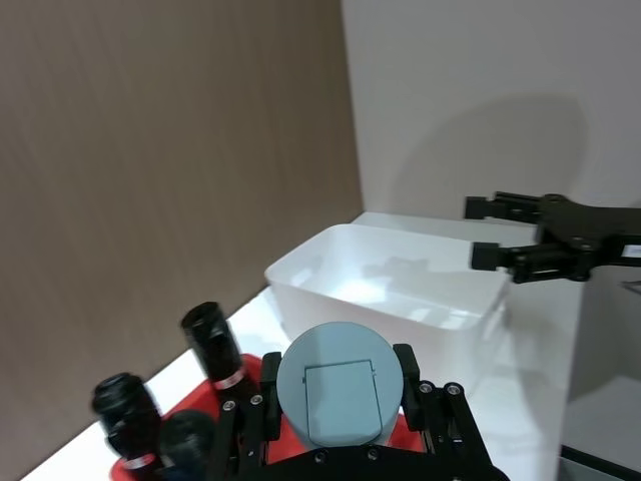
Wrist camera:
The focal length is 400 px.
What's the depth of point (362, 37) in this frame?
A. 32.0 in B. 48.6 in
A.
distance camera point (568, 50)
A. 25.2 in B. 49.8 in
A.
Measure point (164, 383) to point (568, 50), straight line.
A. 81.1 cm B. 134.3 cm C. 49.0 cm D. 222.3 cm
A.
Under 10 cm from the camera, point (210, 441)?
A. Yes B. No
B.
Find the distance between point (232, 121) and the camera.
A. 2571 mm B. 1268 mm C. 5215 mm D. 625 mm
D.
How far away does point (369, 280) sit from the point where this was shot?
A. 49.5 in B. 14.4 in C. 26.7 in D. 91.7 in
C.
